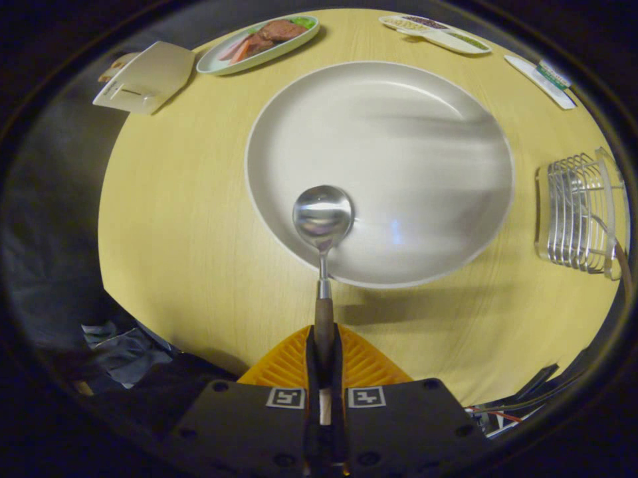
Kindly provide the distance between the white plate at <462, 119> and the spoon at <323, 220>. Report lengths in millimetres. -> About 165 millimetres
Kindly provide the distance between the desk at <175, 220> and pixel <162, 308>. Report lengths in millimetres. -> About 158 millimetres
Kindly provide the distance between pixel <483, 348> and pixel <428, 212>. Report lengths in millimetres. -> About 165 millimetres
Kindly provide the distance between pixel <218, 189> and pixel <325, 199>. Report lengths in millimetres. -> About 126 millimetres
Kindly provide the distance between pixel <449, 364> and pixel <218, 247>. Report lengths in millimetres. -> About 274 millimetres
